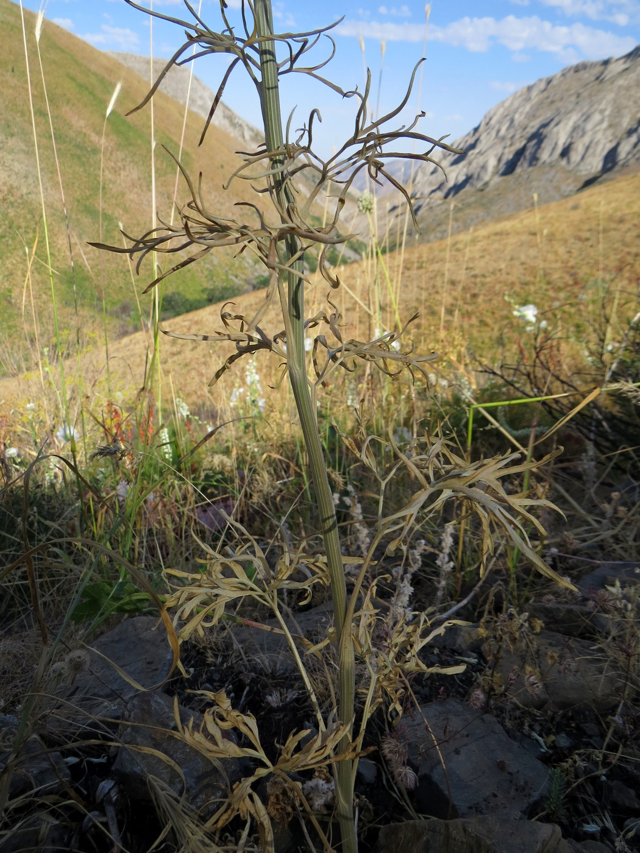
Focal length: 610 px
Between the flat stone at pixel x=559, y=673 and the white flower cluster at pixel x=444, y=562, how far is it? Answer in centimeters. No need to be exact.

24

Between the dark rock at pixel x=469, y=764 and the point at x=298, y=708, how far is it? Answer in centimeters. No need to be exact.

25

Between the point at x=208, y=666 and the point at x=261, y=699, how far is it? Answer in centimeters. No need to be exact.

11

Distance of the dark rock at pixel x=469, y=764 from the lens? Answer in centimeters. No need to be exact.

80

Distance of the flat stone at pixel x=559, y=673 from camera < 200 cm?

yes

